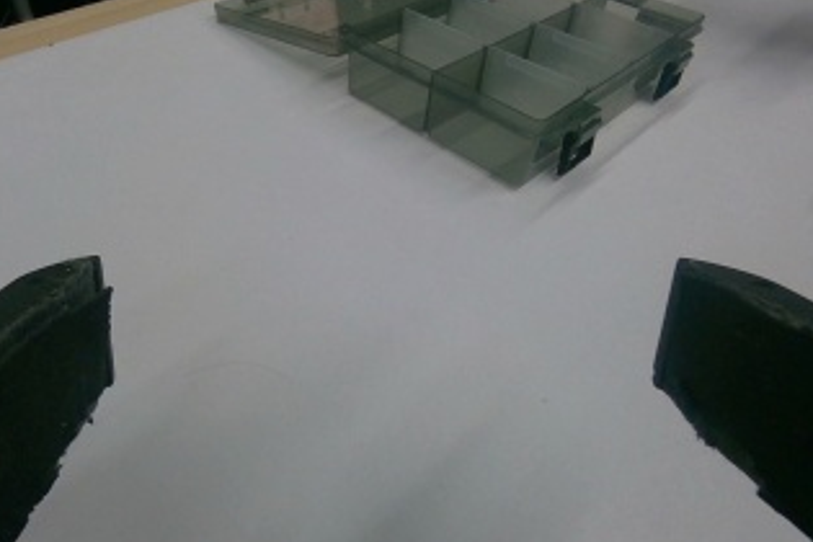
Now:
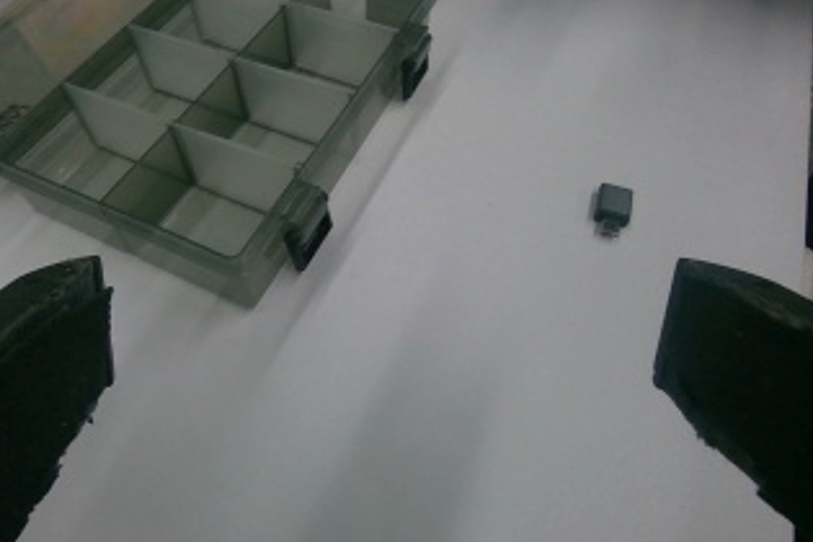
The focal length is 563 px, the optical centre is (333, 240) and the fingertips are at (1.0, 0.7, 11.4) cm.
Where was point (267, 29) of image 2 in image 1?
[560, 14]
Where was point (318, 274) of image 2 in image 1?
[571, 185]
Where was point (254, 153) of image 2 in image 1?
[552, 74]
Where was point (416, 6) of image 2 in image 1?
[683, 30]
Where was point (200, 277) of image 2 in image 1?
[484, 154]
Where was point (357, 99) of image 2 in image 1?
[634, 68]
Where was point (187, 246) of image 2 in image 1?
[505, 111]
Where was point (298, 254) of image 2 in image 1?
[566, 158]
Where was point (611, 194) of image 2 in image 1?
out of view
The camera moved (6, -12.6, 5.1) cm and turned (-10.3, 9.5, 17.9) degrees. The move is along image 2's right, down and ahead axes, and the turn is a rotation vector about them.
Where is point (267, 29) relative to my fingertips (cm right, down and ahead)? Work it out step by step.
Same point in image 1: (560, 14)
Lens distortion: small
With the camera's turn undone = (560, 14) rotated by (10.3, -9.5, -17.9) degrees = (376, -150)
Disparity in y = -150 - 29 = -179 px
Pixels from centre = -150 - 240 = -390 px
Depth = (focal length * move down - pixels from centre * move ahead) / disparity = (563 * (-12.6) - (-390) * 5.1) / (-179) = (-7093.8 - (-1989)) / (-179) = -5104.8 / (-179) = 28.5 cm
Right of the camera = (x - centre x) * depth / focal length = (267 - 333) * 28.5 / 563 = -3.3 cm
Down from the camera = (y - centre y) * depth / focal length = (29 - 240) * 28.5 / 563 = -10.7 cm
Offset = (right, down, depth) - fingertips = (-3.3, -10.7, 28.5) - (1.0, 0.7, 11.4) = (-4.3, -11.4, 17.1) cm
Between the fingers? no
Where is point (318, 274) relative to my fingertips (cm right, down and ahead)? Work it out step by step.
Same point in image 1: (571, 185)
Lens distortion: small
With the camera's turn undone = (571, 185) rotated by (10.3, -9.5, -17.9) degrees = (433, 30)
Disparity in y = 30 - 274 = -244 px
Pixels from centre = 30 - 240 = -210 px
Depth = (focal length * move down - pixels from centre * move ahead) / disparity = (563 * (-12.6) - (-210) * 5.1) / (-244) = (-7093.8 - (-1071)) / (-244) = -6022.8 / (-244) = 24.7 cm
Right of the camera = (x - centre x) * depth / focal length = (318 - 333) * 24.7 / 563 = -0.7 cm
Down from the camera = (y - centre y) * depth / focal length = (274 - 240) * 24.7 / 563 = 1.5 cm
Offset = (right, down, depth) - fingertips = (-0.7, 1.5, 24.7) - (1.0, 0.7, 11.4) = (-1.7, 0.8, 13.3) cm
Between the fingers? no
